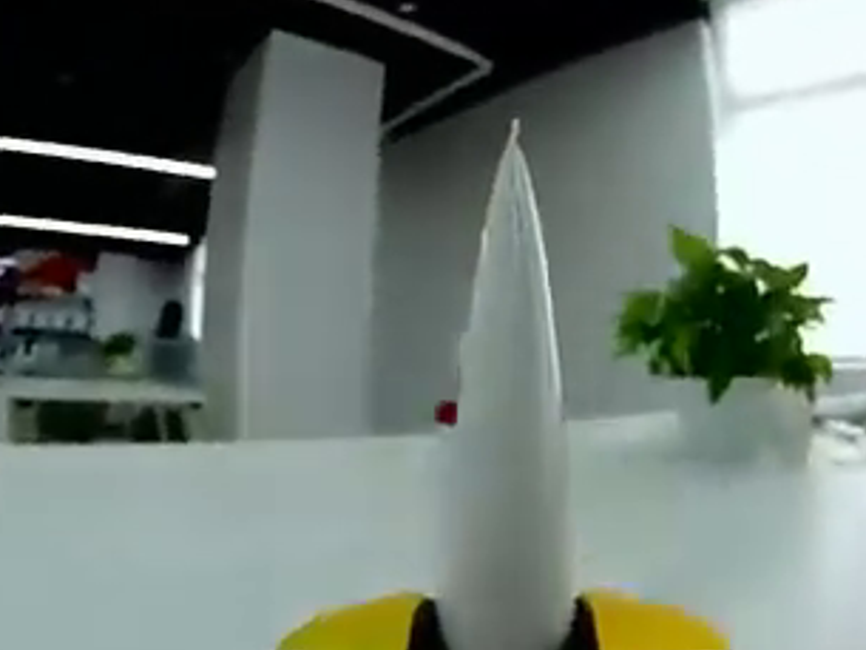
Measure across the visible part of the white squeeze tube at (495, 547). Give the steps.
Actual span: about 2.2 cm
Edges: (438, 547), (572, 547)
Span in the image = 572 - 438 = 134 px
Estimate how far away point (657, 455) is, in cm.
93.1
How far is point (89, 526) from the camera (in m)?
0.409
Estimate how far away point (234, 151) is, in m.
2.932
